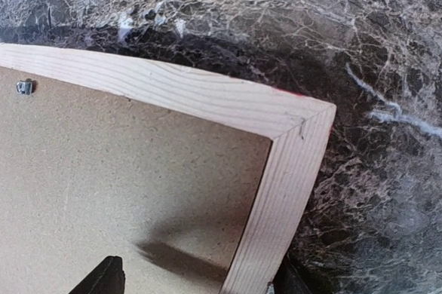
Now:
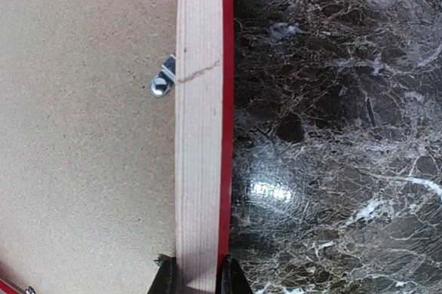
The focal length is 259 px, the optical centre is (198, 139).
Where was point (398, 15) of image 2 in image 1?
[425, 241]
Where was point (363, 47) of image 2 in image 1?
[362, 281]
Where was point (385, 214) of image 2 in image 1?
out of view
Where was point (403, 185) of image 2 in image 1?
out of view
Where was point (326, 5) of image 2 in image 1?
[330, 230]
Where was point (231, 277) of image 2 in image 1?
on the gripper
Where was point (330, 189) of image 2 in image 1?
out of view
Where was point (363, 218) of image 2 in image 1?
out of view
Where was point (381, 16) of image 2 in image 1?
[400, 244]
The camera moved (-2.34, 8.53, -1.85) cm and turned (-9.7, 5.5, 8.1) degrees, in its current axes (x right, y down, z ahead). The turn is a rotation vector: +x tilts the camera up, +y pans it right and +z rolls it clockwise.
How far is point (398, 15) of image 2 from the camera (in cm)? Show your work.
In image 1: (425, 241)
Lens distortion: too large to triangulate
Estimated depth ≈ 10.3 cm
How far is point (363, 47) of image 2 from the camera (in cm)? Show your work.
In image 1: (362, 281)
Lens distortion: too large to triangulate
Estimated depth ≈ 11.6 cm
